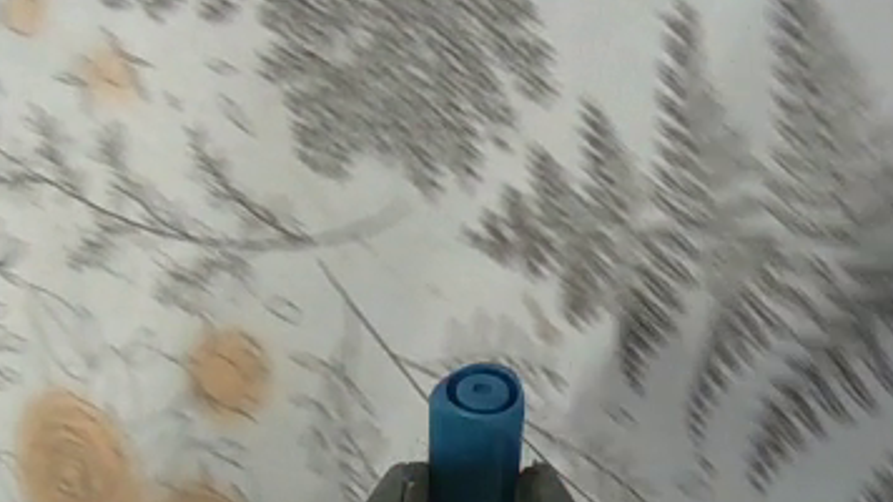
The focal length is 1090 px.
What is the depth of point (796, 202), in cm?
16.3
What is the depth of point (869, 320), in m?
0.161
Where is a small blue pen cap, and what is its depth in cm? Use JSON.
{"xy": [480, 400], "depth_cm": 13.4}
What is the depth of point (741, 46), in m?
0.163
